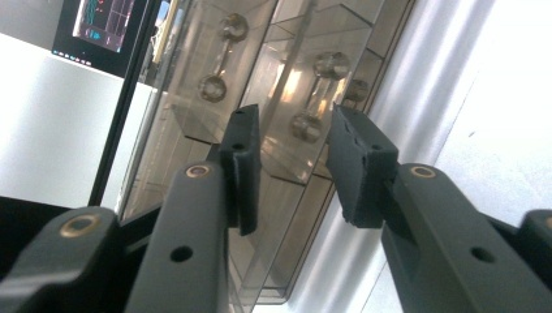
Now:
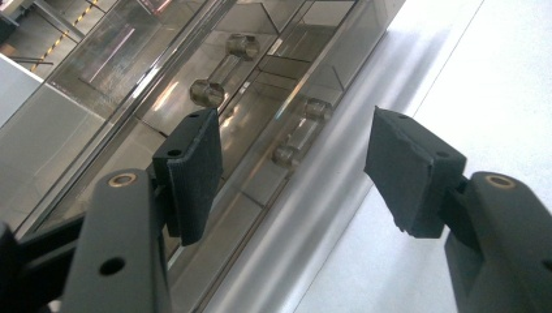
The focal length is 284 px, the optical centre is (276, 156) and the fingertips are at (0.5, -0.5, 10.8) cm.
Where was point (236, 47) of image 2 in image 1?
[223, 33]
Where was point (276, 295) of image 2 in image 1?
[351, 277]
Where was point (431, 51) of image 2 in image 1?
out of view
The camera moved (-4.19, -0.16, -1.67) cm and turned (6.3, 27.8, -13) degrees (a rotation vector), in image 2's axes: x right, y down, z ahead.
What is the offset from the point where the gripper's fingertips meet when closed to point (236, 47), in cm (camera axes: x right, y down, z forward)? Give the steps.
Match in image 1: (223, 33)
Lens distortion: small
Without the rotation = (223, 33) rotated by (-6.3, -27.8, 13) degrees = (95, 20)
Disparity in x = 95 - 236 = -141 px
Pixels from centre = 95 - 276 = -181 px
Depth = (focal length * move right - pixels from centre * move ahead) / disparity = (284 * (-4.19) - (-181) * (-1.67)) / (-141) = (-1189.96 - 302.27) / (-141) = -1492.23 / (-141) = 10.6 cm
Right of the camera = (x - centre x) * depth / focal length = (236 - 276) * 10.6 / 284 = -1.5 cm
Down from the camera = (y - centre y) * depth / focal length = (47 - 156) * 10.6 / 284 = -4.1 cm
Offset = (right, down, depth) - fingertips = (-1.5, -4.1, 10.6) - (0.5, -0.5, 10.8) = (-2.0, -3.6, -0.2) cm
Between the fingers? no
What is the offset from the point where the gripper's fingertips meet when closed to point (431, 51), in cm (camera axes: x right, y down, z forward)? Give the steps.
Match in image 1: out of view, so can't triangulate
Estimated depth ~ 17.4 cm
Right of the camera = (x - centre x) * depth / focal length = (431 - 276) * 17.4 / 284 = 9.5 cm
Down from the camera = (y - centre y) * depth / focal length = (51 - 156) * 17.4 / 284 = -6.4 cm
Offset = (right, down, depth) - fingertips = (9.5, -6.4, 17.4) - (0.5, -0.5, 10.8) = (9.0, -5.9, 6.6) cm
Between the fingers? no
